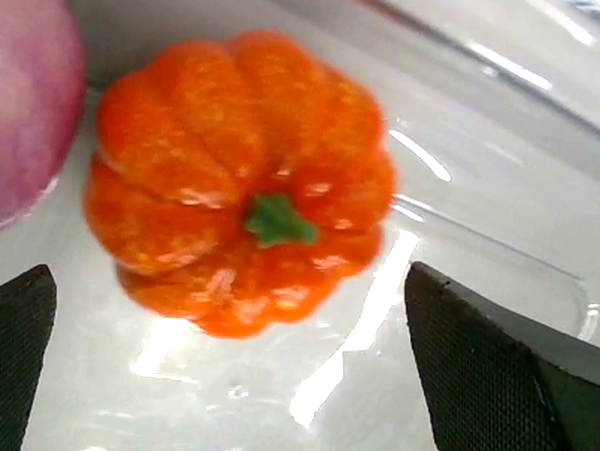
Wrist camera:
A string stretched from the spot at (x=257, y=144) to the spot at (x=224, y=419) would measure 139 millimeters.
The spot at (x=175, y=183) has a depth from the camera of 128 millimeters.
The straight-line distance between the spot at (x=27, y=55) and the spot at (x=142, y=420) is 149 millimeters.
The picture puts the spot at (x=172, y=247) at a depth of 131 millimeters.
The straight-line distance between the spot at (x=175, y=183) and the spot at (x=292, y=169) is 28 millimeters.
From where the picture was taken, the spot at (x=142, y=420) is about 217 millimeters away.
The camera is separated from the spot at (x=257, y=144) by 131 millimeters.
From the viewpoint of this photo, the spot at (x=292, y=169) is 138 millimeters away.
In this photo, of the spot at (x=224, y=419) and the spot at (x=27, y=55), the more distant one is the spot at (x=224, y=419).
